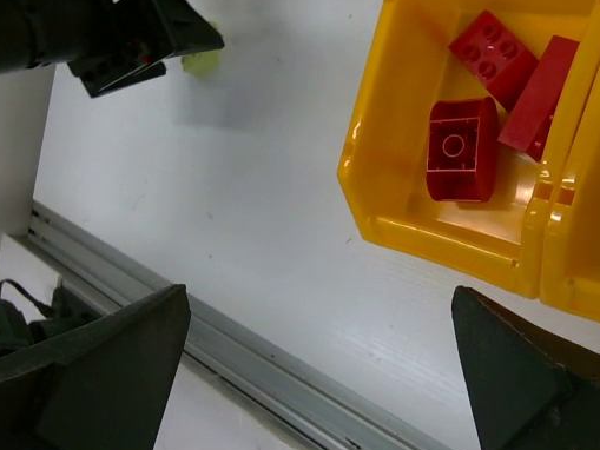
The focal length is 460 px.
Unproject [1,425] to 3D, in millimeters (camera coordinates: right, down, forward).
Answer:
(-44, 30, 71)

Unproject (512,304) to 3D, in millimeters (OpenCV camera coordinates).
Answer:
(134, 50, 281)

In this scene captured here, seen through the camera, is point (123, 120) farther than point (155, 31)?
Yes

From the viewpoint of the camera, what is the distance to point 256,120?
43.0 centimetres

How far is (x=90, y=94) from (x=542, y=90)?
1.180 feet

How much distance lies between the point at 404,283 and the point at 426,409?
3.50 inches

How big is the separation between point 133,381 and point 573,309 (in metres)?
0.215

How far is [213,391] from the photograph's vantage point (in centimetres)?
44.2

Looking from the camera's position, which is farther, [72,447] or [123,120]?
[123,120]

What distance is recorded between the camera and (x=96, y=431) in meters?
0.096

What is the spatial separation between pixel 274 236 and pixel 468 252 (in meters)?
0.193

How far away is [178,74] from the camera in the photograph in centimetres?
50.7

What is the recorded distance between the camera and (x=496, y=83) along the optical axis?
272 mm

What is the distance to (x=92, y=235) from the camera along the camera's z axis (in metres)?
0.608

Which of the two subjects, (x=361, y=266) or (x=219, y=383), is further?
(x=219, y=383)

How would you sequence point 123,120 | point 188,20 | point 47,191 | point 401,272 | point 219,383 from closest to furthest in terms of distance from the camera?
1. point 401,272
2. point 188,20
3. point 219,383
4. point 123,120
5. point 47,191

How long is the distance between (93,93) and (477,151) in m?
0.325

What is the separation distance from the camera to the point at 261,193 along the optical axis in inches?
16.60

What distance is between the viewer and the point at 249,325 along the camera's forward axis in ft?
1.392

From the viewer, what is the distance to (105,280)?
588 millimetres

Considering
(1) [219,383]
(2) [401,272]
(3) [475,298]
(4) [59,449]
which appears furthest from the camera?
(1) [219,383]

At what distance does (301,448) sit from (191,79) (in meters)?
0.373

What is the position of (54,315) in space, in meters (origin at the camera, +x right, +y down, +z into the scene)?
(-0.322, 0.119, 0.629)
